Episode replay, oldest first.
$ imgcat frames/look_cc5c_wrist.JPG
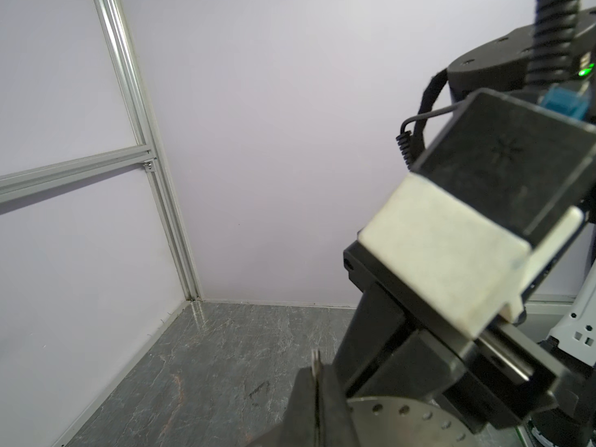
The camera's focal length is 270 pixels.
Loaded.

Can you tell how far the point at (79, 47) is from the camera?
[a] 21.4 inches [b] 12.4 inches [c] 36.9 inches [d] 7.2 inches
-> [a]
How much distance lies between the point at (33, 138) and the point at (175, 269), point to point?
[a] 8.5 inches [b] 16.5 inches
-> [b]
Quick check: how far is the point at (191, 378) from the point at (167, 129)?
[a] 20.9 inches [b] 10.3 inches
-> [a]
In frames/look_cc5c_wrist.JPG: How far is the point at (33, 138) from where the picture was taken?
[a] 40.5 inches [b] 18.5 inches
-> [b]
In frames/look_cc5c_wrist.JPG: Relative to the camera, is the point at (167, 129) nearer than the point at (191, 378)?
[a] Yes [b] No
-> [b]
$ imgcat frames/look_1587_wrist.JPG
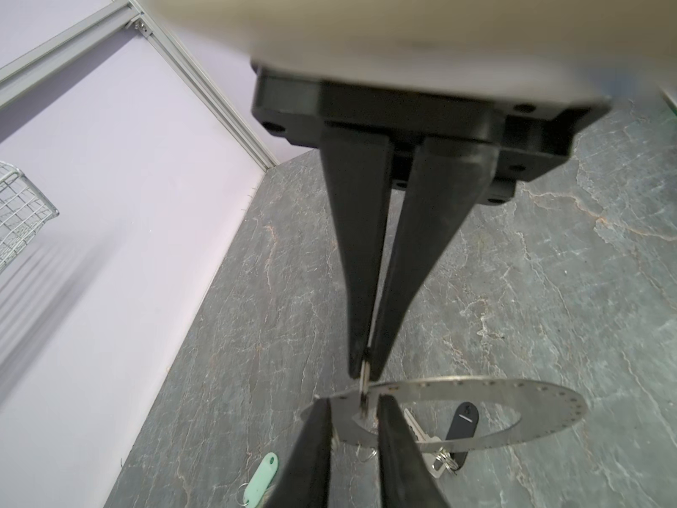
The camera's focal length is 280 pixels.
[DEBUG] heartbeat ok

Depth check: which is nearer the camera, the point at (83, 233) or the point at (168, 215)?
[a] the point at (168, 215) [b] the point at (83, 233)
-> [b]
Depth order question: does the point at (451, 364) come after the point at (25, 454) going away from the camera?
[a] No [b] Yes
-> [a]
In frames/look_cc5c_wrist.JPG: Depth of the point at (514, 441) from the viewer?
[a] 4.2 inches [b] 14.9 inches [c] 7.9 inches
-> [b]
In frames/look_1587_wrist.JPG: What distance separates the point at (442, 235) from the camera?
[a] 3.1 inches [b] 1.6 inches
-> [a]
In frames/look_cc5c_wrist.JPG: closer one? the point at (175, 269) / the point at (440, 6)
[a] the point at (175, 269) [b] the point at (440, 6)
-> [b]
